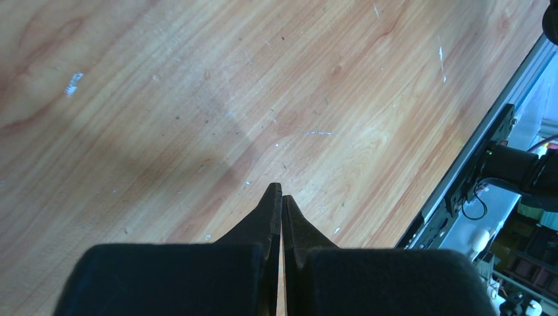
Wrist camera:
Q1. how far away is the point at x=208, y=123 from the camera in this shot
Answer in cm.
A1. About 14.3 centimeters

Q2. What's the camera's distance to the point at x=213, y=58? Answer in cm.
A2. About 13.3 centimeters

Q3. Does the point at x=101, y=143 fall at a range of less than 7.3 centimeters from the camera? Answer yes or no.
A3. No

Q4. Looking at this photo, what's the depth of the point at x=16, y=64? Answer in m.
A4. About 0.093 meters

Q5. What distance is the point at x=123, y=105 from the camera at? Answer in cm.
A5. About 11.6 centimeters

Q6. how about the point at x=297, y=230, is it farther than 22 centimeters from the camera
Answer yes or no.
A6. No

